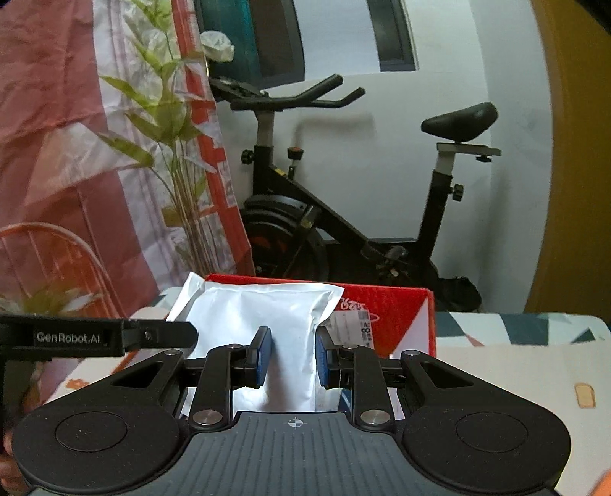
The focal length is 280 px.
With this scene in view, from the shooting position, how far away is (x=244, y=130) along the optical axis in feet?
3.63

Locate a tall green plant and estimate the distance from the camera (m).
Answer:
(179,160), 0.662 m

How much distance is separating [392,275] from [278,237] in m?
0.44

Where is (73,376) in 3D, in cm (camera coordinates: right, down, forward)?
(-42.3, 21.3, 40.1)

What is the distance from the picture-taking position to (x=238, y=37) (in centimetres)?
111.2

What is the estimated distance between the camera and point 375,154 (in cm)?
102.5

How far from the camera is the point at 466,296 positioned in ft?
3.36

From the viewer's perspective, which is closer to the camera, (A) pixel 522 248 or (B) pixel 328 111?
(A) pixel 522 248

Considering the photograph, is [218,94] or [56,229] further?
[218,94]

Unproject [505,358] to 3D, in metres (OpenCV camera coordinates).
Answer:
(0.310, 0.133, 0.312)

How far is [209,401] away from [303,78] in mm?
1353

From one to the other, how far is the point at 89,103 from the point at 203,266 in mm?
530

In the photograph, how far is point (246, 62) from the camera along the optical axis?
117.2cm

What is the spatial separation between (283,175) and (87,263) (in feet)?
2.18

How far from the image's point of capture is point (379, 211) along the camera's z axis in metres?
1.13

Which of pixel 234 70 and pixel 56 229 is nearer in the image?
pixel 56 229

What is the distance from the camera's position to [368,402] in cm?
6.1

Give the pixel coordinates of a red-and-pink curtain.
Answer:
(57, 115)

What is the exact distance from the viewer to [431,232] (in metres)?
0.82

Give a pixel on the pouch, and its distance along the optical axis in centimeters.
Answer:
(259, 305), 15.9 centimeters

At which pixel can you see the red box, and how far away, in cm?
(389, 309), 32.0 cm
